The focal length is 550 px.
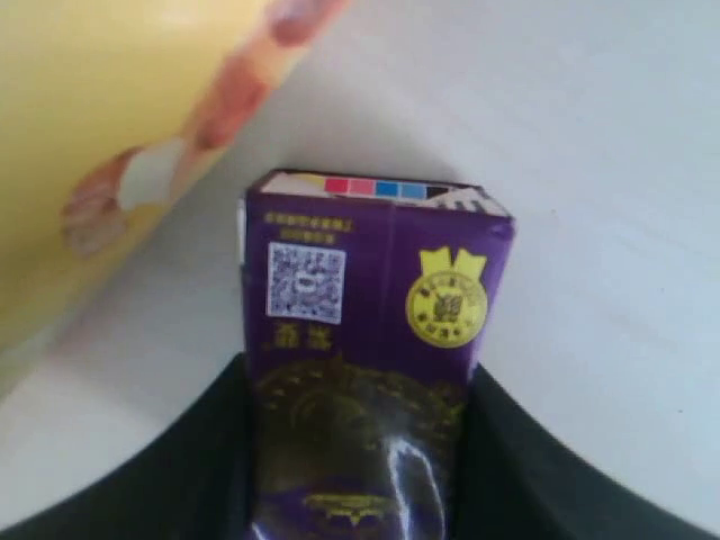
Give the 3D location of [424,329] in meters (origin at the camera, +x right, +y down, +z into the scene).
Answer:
(0.010, 0.013, 0.086)

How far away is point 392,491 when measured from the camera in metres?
0.070

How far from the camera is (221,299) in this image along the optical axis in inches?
5.21

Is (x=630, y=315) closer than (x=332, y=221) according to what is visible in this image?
No

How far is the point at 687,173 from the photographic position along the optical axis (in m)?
0.123

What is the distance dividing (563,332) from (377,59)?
7.7 centimetres

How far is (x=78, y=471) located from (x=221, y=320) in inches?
2.52

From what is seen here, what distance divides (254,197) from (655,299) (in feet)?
0.329

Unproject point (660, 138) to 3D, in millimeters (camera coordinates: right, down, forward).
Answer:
(65, -23, 121)

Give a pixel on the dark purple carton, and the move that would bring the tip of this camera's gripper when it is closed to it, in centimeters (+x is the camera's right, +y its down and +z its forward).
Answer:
[372, 326], offset (0.3, -1.9, -3.4)

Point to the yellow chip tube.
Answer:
(101,135)

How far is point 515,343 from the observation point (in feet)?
0.446

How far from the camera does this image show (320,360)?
89mm

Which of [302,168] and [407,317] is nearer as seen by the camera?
[407,317]

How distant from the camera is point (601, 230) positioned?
0.127 metres

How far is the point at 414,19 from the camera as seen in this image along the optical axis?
0.116 m

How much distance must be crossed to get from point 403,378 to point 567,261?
0.060m

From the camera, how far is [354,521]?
0.089 meters

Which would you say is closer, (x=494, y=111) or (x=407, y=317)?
(x=407, y=317)
